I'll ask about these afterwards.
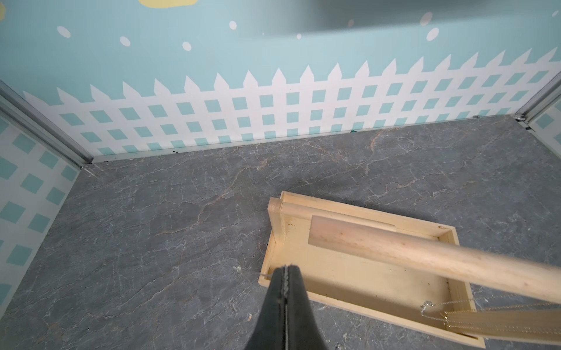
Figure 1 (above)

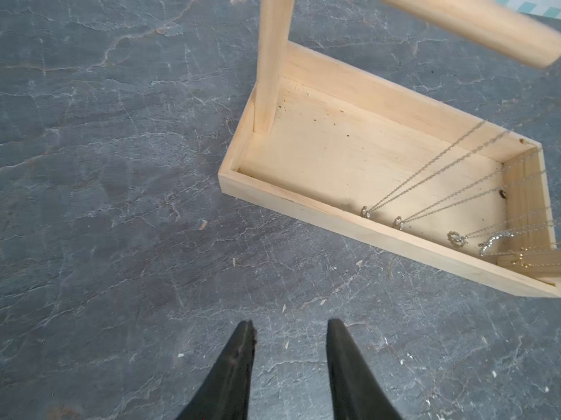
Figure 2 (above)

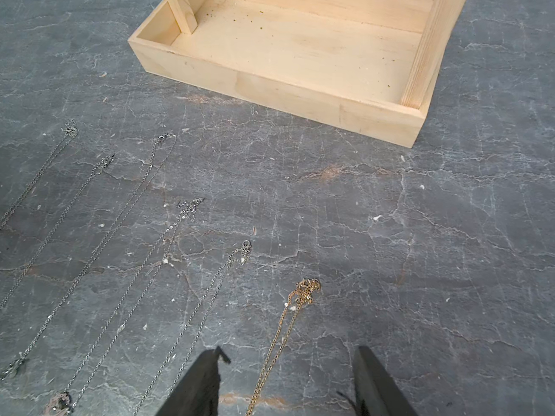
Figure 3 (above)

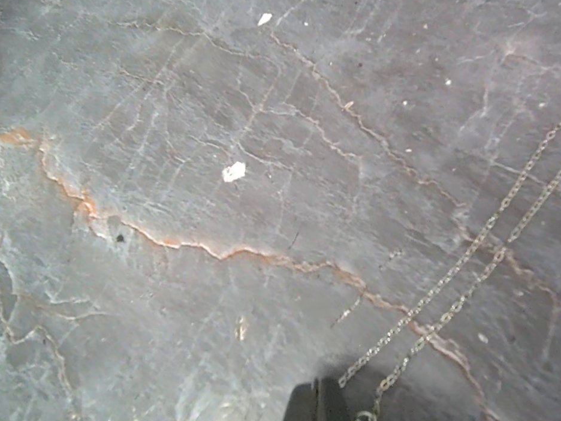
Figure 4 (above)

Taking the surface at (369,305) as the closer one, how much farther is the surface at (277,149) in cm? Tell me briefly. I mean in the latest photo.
Approximately 2.4 centimetres.

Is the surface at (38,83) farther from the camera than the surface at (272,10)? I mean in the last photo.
yes

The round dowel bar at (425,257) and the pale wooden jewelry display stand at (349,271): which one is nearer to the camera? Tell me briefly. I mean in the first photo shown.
The round dowel bar.

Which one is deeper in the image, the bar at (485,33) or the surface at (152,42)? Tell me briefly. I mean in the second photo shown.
Farther: the surface at (152,42)

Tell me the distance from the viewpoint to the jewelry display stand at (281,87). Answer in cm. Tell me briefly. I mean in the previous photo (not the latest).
26.6 centimetres from the camera.

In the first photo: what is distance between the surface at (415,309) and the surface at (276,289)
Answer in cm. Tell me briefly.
I'd say 33.8 centimetres.

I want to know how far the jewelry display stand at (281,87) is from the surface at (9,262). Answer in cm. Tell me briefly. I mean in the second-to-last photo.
Around 28.1 centimetres, point to point.

